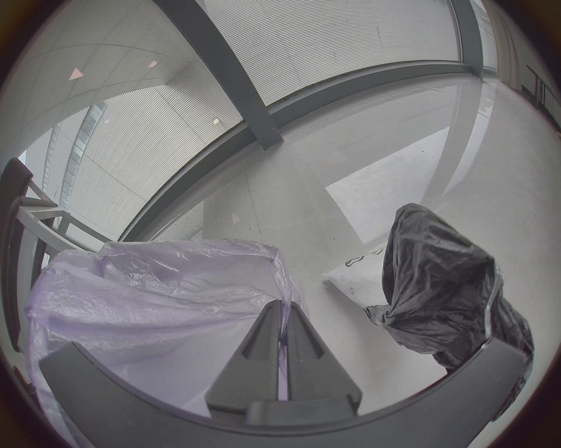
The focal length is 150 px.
Q: The spot at [227, 212] or the spot at [399, 171]: which one is nearer the camera?
A: The spot at [399, 171]
Q: What is the distance between the spot at [205, 180] and the spot at [227, 212], measured point to point?
A: Approximately 24.3 cm
Q: How far off is the spot at [205, 180] from whoever took this picture?
A: Approximately 49.8 cm
Q: Range to the spot at [372, 150]?
A: Approximately 26.0 cm
Q: Compute the depth of the spot at [405, 148] in camera coordinates.
A: Approximately 23.1 cm
